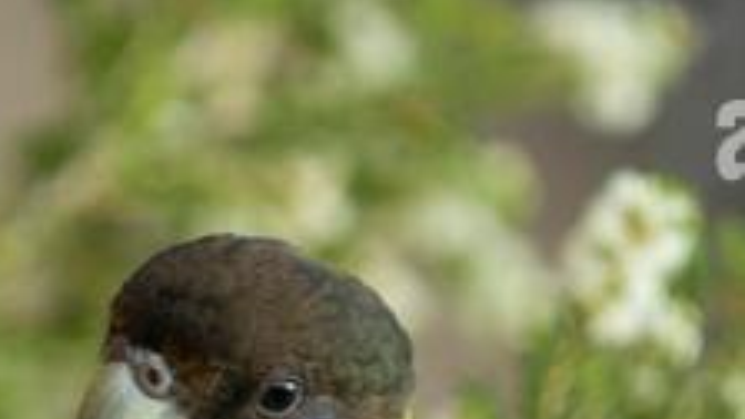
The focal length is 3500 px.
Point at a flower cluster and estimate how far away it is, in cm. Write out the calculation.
Position in the image: (636, 267)
Edges: (623, 171), (646, 347)
Span in the image = √((646 - 623)² + (347 - 171)²) = 177 px
Actual span ≈ 2.6 cm
Depth = focal length · actual span / span in the image = 3500 · 2.6 / 177 = 51.4 cm
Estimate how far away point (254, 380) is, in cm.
47.1
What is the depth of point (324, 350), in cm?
47.3
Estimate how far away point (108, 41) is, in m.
0.684
